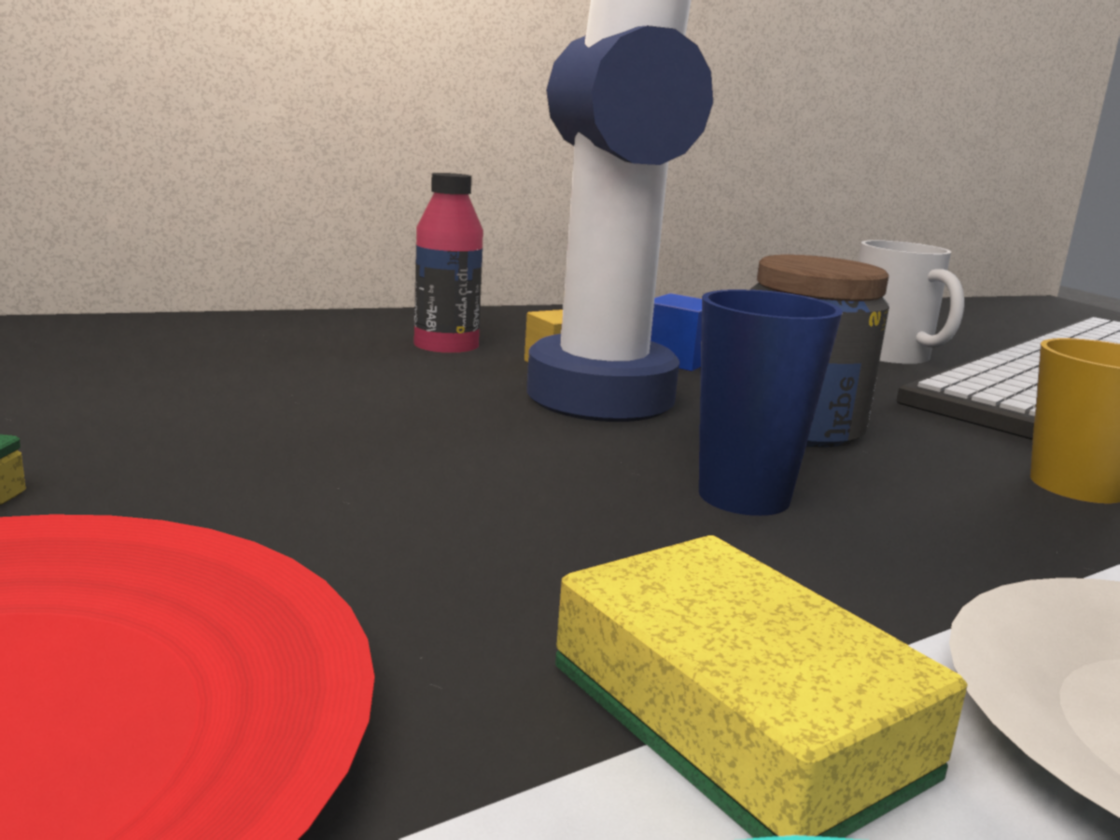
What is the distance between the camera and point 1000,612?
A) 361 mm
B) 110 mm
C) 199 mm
A)
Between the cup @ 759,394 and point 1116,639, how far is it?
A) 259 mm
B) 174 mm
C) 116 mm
B)
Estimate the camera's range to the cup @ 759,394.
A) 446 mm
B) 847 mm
A)
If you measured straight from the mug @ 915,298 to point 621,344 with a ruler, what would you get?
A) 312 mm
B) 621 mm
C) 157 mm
A)
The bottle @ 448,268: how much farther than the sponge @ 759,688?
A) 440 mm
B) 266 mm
A)
